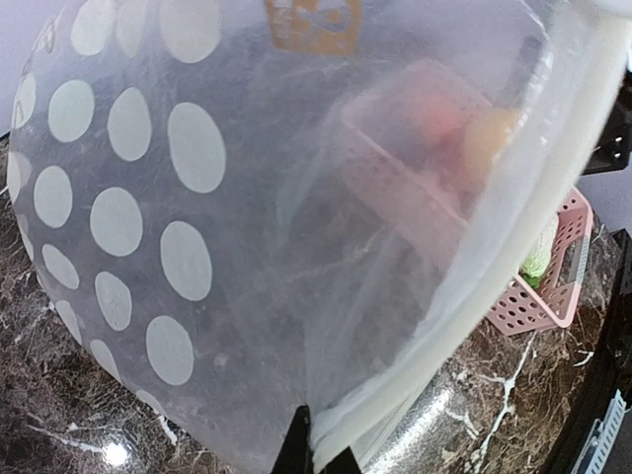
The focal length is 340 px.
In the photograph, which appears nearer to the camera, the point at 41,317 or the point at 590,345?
the point at 41,317

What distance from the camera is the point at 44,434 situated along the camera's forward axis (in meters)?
0.189

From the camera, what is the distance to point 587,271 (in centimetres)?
39.6

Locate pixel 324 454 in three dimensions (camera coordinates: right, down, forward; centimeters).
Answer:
(0.4, 4.8, 6.5)

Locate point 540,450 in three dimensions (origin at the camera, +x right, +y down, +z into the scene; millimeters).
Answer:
(261, 238, 264)

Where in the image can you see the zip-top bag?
[248, 248]

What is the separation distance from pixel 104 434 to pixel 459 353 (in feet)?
1.082

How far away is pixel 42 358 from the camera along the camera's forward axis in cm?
21.6

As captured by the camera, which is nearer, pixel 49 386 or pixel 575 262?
pixel 49 386

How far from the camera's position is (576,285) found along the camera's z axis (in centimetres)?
26.5

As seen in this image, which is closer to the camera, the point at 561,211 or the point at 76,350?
the point at 76,350

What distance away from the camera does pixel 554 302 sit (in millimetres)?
277

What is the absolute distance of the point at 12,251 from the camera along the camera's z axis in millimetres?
245

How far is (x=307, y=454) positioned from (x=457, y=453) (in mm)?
280

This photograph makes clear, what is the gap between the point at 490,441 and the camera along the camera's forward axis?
26.2cm

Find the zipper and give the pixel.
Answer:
[494, 268]

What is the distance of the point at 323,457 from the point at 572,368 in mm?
435

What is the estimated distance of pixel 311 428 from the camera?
78mm

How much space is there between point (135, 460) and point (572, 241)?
0.500 m

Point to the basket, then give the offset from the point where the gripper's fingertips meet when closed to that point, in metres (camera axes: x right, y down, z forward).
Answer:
[553, 297], offset (0.254, 0.008, 0.192)
